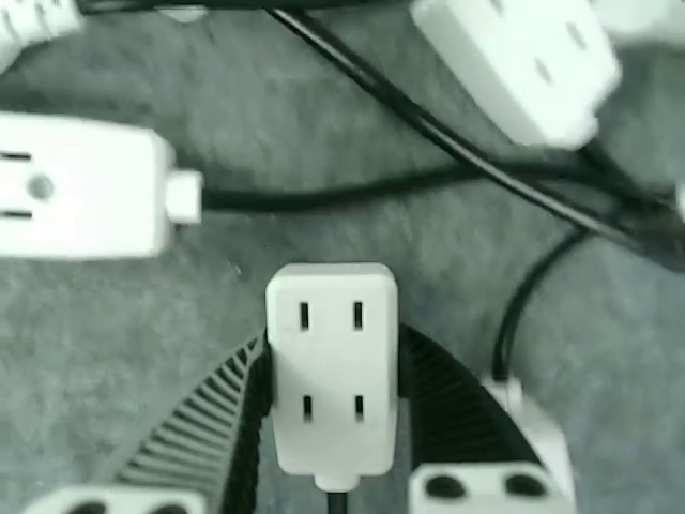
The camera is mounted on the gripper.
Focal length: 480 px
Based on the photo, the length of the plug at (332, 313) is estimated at 54 millimeters.
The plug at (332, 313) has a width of 28 millimeters.
